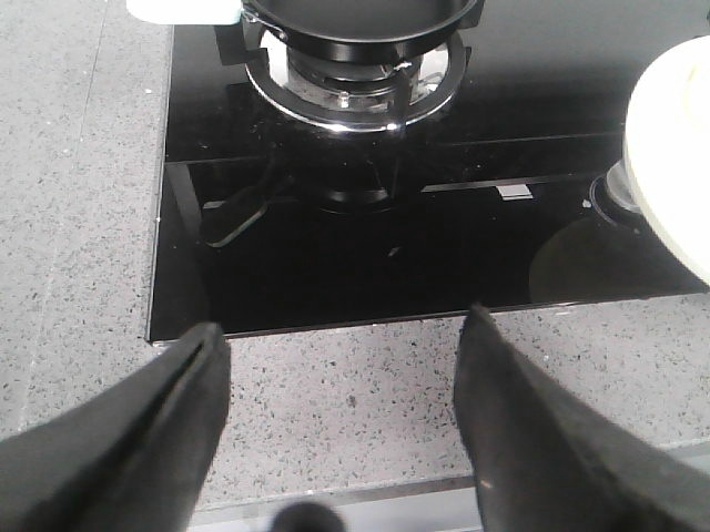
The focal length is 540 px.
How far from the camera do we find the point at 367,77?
0.398 m

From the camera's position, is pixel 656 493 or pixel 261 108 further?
pixel 261 108

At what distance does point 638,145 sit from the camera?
28.6 centimetres

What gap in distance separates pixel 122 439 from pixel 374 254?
27.6 cm

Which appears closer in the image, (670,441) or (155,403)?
(155,403)

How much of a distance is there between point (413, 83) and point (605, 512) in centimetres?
38.4

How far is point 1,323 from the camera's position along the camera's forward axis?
1.017 ft

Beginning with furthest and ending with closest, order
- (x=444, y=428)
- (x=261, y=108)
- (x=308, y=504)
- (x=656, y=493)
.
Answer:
(x=261, y=108) → (x=444, y=428) → (x=308, y=504) → (x=656, y=493)

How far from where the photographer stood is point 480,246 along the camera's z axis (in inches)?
13.74

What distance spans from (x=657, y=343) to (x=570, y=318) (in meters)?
0.050

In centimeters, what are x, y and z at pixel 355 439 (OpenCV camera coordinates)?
(0.0, 10.2, 28.0)

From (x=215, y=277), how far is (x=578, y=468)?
0.924 feet

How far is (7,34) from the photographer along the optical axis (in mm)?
458

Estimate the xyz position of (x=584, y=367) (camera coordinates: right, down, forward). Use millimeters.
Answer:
(129, 71, 310)

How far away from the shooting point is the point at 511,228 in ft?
1.175

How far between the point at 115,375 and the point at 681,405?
1.009 ft

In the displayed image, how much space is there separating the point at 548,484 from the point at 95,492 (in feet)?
0.197

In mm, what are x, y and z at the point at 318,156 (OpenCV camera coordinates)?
(-26, -61, 388)

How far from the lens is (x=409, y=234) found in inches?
13.88

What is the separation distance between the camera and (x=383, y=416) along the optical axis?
0.942ft

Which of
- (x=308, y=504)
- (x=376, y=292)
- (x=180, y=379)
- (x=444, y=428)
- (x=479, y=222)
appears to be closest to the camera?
(x=180, y=379)

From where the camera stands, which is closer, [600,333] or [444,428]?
[444,428]

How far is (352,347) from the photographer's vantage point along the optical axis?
1.012 ft
